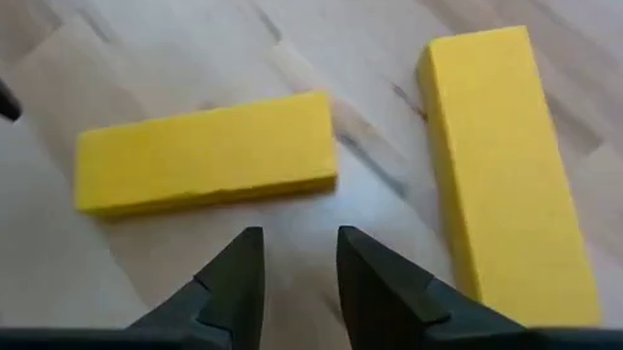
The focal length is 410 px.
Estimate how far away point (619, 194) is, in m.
0.11
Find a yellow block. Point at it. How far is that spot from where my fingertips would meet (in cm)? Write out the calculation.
Where the fingertips would meet: at (297, 244), depth ≈ 10.9 cm
Yellow block: at (247, 152), depth ≈ 11.6 cm
Ahead = object depth − fingertip depth = 11.6 − 10.9 = 0.7 cm
Right of the fingertips ≈ -1.3 cm
Down from the fingertips ≈ -2.5 cm
Total distance = √(ahead² + right² + down²) = √(0.7² + (-1.3)² + (-2.5)²) = 2.9 cm
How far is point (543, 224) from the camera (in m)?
0.10
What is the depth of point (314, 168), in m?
0.11
